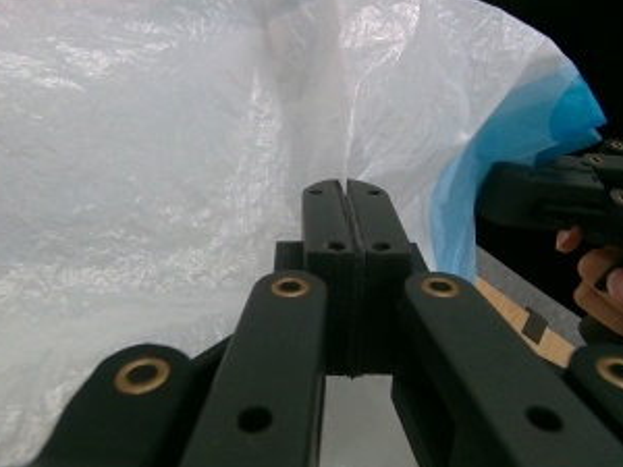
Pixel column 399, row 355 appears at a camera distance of 0.085 m.
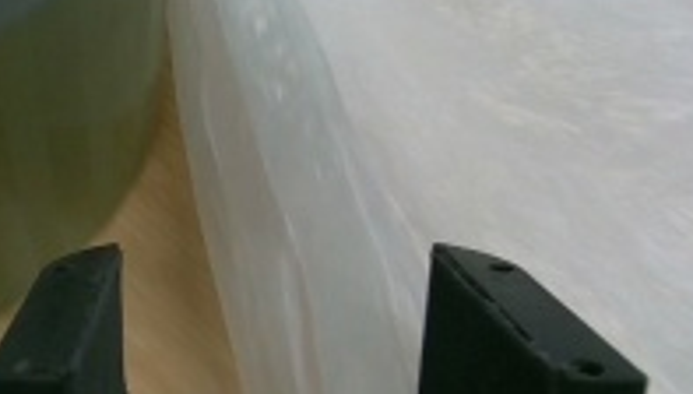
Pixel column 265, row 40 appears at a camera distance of 0.205 m.
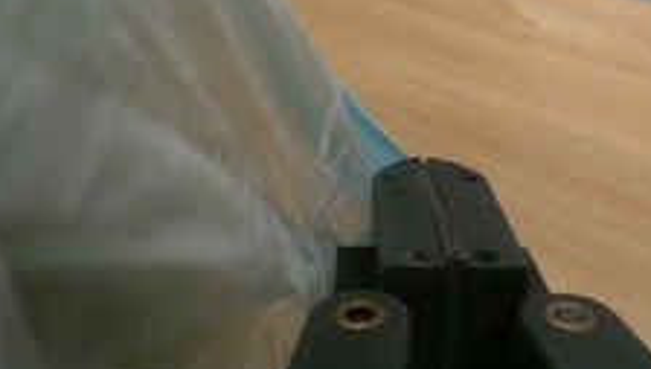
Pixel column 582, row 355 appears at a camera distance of 0.064 m.
